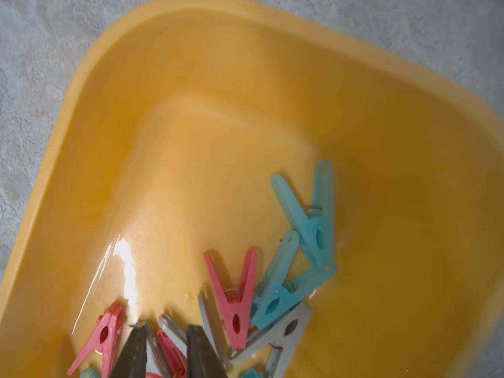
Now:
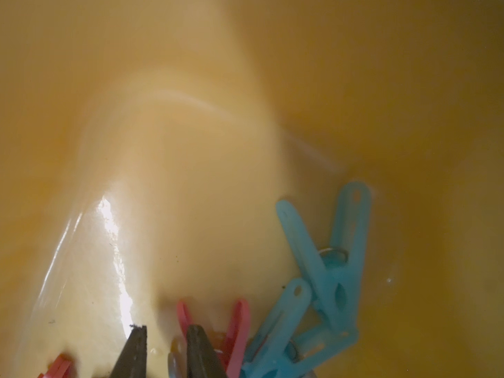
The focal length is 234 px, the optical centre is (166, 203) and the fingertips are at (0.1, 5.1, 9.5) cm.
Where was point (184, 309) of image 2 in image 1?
[209, 259]
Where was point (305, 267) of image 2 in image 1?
[293, 220]
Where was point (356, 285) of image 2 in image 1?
[331, 231]
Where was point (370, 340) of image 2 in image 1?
[346, 272]
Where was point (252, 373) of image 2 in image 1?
[261, 303]
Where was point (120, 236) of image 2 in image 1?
[161, 207]
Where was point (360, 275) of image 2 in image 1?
[332, 224]
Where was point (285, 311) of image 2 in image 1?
[281, 255]
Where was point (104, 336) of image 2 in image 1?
[149, 285]
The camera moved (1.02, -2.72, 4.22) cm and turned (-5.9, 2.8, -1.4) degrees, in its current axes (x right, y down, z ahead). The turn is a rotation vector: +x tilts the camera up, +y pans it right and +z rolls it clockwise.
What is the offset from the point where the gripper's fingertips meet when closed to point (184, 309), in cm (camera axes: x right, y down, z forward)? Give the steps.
Match in image 1: (209, 259)
Lens distortion: small
With the camera's turn undone = (209, 259) rotated by (5.9, -2.8, 1.4) degrees = (196, 235)
Shift in y = 235 - 309 = -74 px
Pixels from centre = 235 - 203 = 32 px
Depth = (focal length * move down - pixels from centre * move ahead) / shift = (234 * (-2.72) - 32 * 4.22) / (-74) = (-636.48 - 135.04) / (-74) = -771.52 / (-74) = 10.4 cm
Right of the camera ~ 0.8 cm
Down from the camera ~ 4.4 cm
From the fingertips = (right, down, depth) - fingertips = (0.8, 4.4, 10.4) - (0.1, 5.1, 9.5) = (0.7, -0.7, 0.9) cm
Between the fingers? maybe
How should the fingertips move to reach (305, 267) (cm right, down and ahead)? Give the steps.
Match in image 1: (293, 220)
Lens distortion: small
With the camera's turn undone = (293, 220) rotated by (5.9, -2.8, 1.4) degrees = (278, 199)
Shift in y = 199 - 267 = -68 px
Pixels from centre = 199 - 203 = -4 px
Depth = (focal length * move down - pixels from centre * move ahead) / shift = (234 * (-2.72) - (-4) * 4.22) / (-68) = (-636.48 - (-16.88)) / (-68) = -619.6 / (-68) = 9.1 cm
Right of the camera ~ 5.4 cm
Down from the camera ~ 2.3 cm
From the fingertips = (right, down, depth) - fingertips = (5.4, 2.3, 9.1) - (0.1, 5.1, 9.5) = (5.3, -2.8, -0.4) cm
Between the fingers? no
